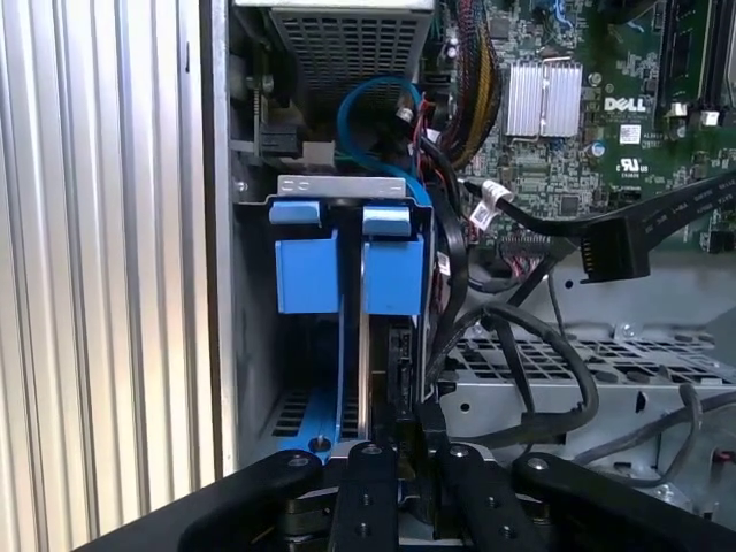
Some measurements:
* **camera range to the surface at <38, 220>:** 31 cm
* **closer to camera (the surface at <386, 79> vs the surface at <35, 288>):** The surface at <386, 79>
* **camera depth of the surface at <148, 469>:** 34 cm
* **the surface at <221, 528> observed depth:** 9 cm
* **the surface at <221, 528> to the surface at <148, 469> dist:** 30 cm
* **nearer of the surface at <291, 217> and the surface at <351, 326>:** The surface at <291, 217>
* **the surface at <386, 79> distance from the surface at <38, 220>:** 26 cm
